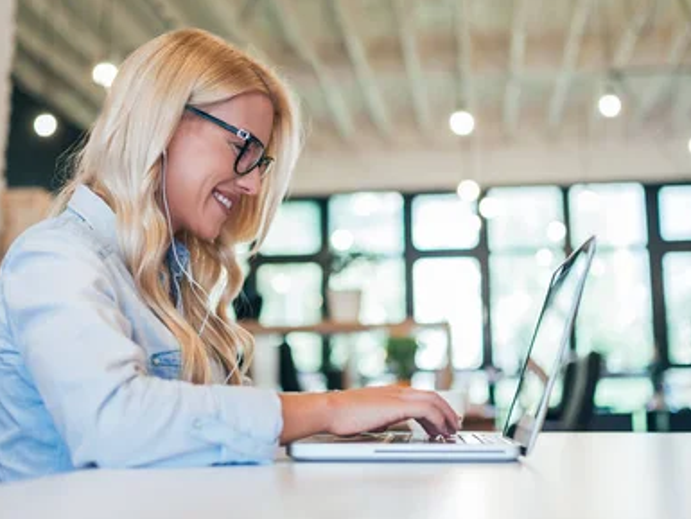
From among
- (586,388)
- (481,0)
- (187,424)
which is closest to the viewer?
(187,424)

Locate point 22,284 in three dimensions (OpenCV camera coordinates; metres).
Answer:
(-0.39, 0.03, 1.11)

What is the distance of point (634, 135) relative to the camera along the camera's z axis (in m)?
10.6

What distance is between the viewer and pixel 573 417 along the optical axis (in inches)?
213

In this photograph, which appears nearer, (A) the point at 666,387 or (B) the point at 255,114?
(B) the point at 255,114

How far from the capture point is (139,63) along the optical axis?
134 cm

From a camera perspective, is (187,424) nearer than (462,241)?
Yes

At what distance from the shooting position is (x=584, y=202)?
425 inches

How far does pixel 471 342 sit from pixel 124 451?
32.8 feet

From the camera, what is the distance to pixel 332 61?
7995mm

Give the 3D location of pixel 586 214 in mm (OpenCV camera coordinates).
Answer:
(2764, -519, 10786)

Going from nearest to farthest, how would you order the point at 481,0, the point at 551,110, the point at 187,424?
the point at 187,424
the point at 481,0
the point at 551,110

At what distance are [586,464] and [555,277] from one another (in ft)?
1.61

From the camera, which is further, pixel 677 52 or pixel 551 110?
pixel 551 110

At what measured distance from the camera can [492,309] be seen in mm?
10860

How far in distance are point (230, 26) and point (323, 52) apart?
3.62 feet

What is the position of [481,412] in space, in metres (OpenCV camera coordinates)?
(0.70, 0.79, 4.83)

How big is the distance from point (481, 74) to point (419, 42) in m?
0.62

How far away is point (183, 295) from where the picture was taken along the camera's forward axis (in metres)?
1.54

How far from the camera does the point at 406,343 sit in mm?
4564

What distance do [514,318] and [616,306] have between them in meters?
1.15

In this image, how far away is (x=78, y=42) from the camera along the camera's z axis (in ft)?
24.0

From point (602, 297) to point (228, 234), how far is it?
9.57 metres
